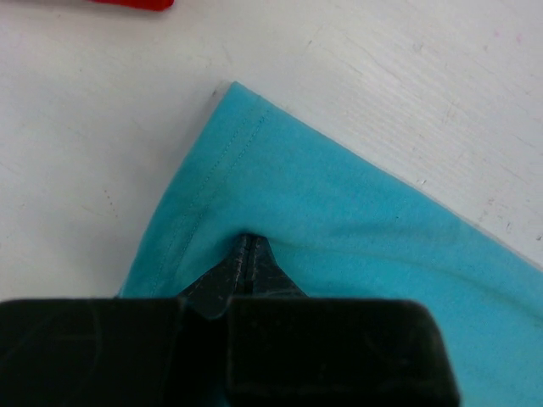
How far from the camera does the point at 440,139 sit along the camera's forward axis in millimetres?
154

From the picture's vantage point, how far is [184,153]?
0.147m

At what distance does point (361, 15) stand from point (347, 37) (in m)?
0.011

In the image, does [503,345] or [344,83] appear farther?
[503,345]

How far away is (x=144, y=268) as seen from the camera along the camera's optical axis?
152mm

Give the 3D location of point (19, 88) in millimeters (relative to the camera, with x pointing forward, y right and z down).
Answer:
(139, -104, -50)

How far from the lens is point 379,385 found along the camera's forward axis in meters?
0.030

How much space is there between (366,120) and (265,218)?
6.4cm

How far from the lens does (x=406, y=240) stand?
0.514 feet

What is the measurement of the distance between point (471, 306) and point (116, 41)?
0.677 feet

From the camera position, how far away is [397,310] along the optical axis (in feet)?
0.112

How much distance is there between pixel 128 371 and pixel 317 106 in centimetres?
13.7

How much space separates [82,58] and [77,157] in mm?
42

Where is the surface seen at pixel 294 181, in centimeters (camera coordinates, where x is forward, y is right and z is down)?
(15.1, 1.3, -1.2)

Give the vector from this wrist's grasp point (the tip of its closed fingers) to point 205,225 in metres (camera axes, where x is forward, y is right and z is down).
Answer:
(0.003, -0.022, -0.008)

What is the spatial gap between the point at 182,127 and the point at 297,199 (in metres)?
0.060

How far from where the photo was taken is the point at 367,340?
3.2 centimetres

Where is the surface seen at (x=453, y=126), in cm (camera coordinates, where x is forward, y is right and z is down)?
(15.4, 8.8, -3.7)

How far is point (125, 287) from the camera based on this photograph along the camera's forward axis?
15.1 centimetres

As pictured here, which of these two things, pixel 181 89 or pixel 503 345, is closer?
pixel 181 89

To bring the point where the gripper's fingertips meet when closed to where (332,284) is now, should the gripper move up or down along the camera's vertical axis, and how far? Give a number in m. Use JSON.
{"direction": "down", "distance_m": 0.021}

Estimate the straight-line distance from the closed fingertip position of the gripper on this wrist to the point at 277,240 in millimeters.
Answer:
12

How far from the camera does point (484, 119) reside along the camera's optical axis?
0.154 meters

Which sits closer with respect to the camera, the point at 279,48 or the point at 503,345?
the point at 279,48

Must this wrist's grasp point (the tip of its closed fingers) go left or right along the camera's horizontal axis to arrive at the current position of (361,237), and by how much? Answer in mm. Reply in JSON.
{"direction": "right", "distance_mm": 51}
